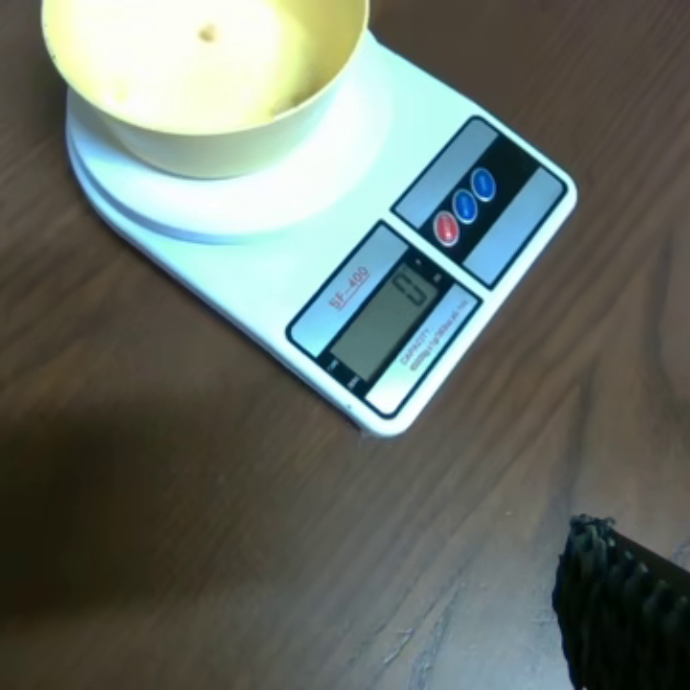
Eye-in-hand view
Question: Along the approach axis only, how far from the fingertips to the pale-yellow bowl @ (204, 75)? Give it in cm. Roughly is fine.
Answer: About 21 cm along the axis.

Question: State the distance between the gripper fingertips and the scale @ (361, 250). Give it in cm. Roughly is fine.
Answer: approx 18 cm

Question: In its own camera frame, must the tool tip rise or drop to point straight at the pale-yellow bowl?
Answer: In the picture, up.

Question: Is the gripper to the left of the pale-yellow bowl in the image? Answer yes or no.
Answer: no

